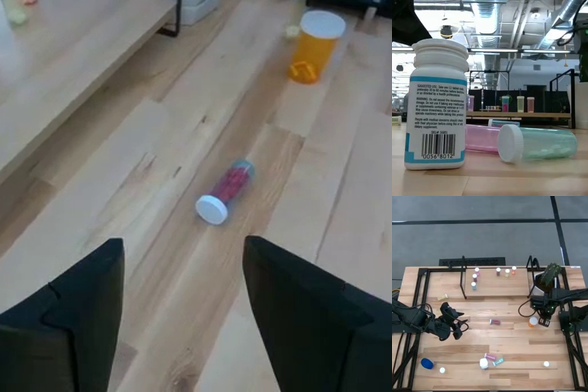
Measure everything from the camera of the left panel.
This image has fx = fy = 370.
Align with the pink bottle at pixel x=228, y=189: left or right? right
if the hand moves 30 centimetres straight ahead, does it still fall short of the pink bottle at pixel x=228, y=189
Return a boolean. False
